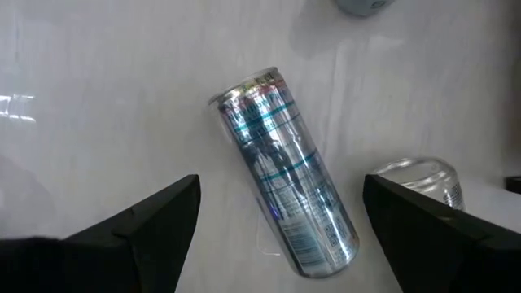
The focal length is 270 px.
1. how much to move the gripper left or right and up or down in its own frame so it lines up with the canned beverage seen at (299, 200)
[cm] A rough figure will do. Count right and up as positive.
[1, -3]
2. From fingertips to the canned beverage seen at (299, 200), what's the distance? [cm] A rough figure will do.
6
